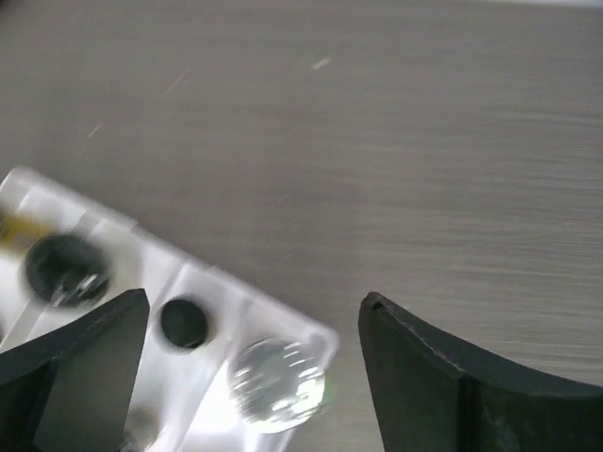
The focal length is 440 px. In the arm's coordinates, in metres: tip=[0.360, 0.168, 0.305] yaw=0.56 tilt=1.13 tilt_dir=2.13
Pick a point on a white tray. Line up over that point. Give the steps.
White tray: pixel (208, 439)
Where the gripper would land: (252, 338)
Offset right in the picture ≈ -0.042 m
Offset up in the picture ≈ -0.093 m
Picture right, in the arm's axes = (cos(yaw), sin(yaw)) = (cos(0.56), sin(0.56)) = (0.847, 0.531)
Picture up, in the arm's axes = (-sin(yaw), cos(yaw)) = (-0.531, 0.847)
Move = offset right · picture right + offset up · picture up = -0.042 · (0.847, 0.531) + (-0.093) · (-0.531, 0.847) = (0.014, -0.101) m
New position = tip + move = (0.360, 0.168) + (0.014, -0.101) = (0.374, 0.067) m
Distance to move = √(0.014² + (-0.101)²) = 0.102 m
Lined up before moving (within 0.02 m)? 0.102 ≥ 0.02, so no
